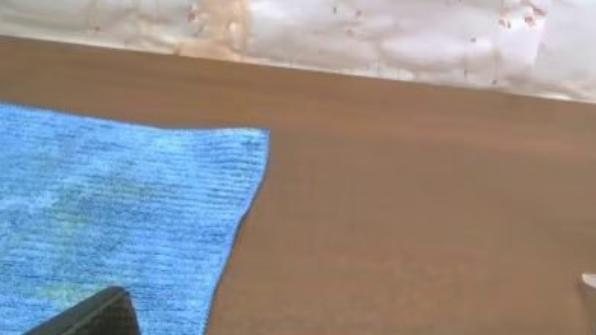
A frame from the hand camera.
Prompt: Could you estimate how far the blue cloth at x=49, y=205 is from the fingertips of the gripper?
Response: Looks like 329 mm.

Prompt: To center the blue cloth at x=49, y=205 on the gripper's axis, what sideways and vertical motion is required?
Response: It's 230 mm left and 123 mm down.

